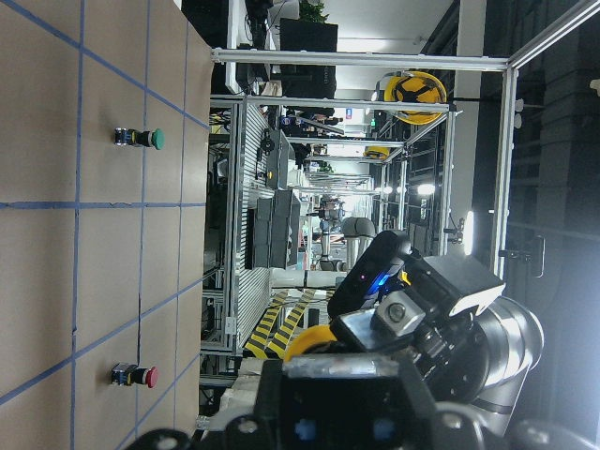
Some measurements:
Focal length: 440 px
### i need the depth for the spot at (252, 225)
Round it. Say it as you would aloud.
Two hundred twenty-nine centimetres

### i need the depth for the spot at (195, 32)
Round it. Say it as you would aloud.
One hundred nineteen centimetres

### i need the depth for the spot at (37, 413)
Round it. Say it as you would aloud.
Sixty centimetres

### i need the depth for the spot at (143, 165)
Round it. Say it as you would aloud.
Ninety-one centimetres

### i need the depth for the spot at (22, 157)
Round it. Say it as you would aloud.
Fifty-five centimetres

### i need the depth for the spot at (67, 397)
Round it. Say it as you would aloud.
Sixty-seven centimetres

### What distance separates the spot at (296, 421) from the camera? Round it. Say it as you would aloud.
Thirteen centimetres

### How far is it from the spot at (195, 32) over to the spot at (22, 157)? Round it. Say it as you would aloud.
Seventy-eight centimetres

